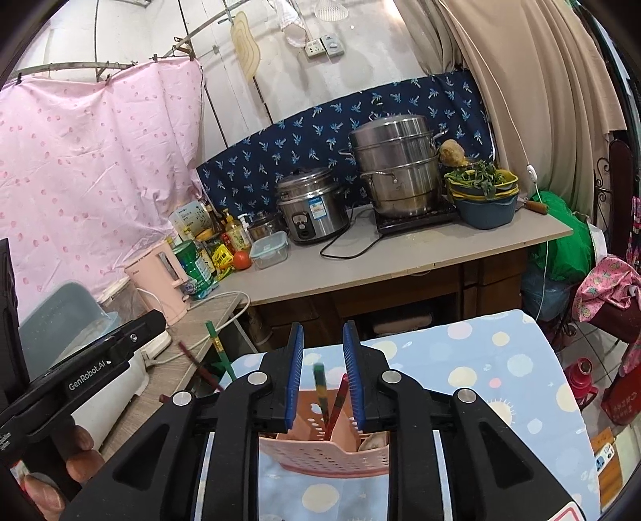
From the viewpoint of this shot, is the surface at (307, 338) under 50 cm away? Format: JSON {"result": false}
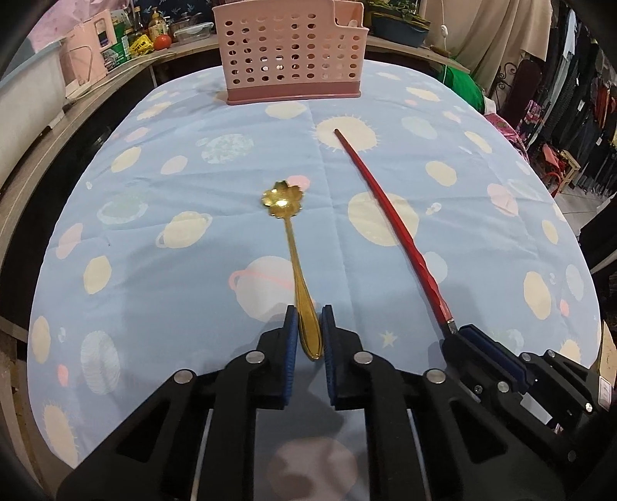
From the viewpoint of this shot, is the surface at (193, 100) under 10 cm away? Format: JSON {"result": false}
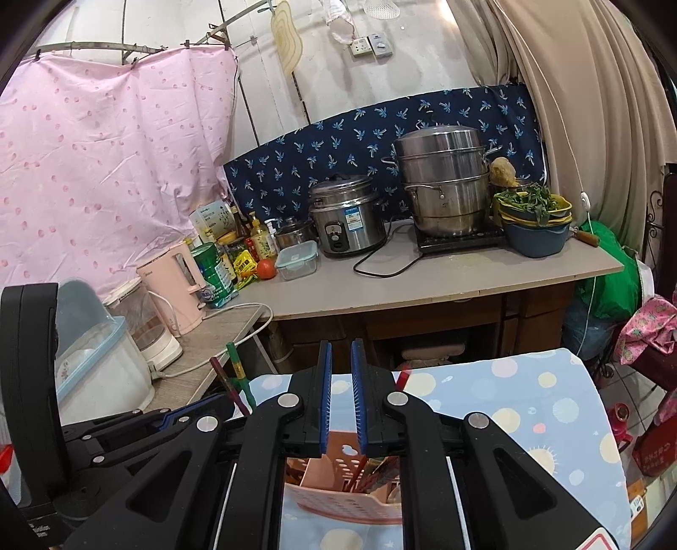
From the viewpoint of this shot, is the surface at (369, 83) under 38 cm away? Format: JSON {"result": false}
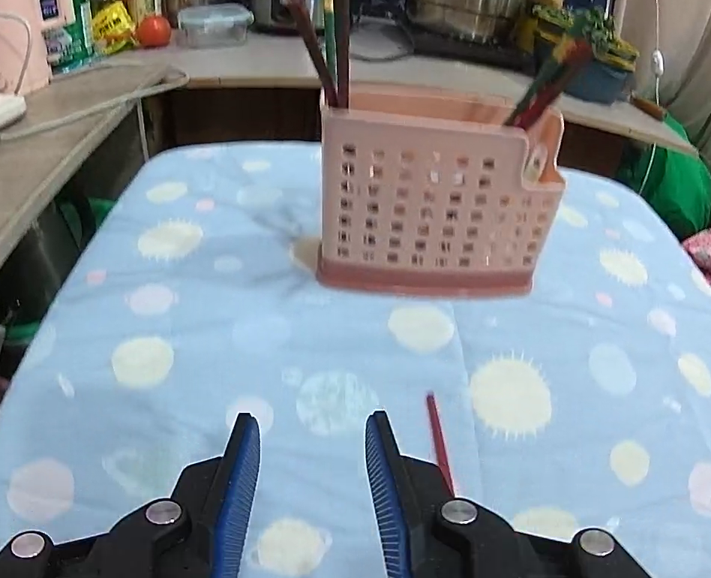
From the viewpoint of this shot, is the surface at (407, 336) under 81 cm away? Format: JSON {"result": true}
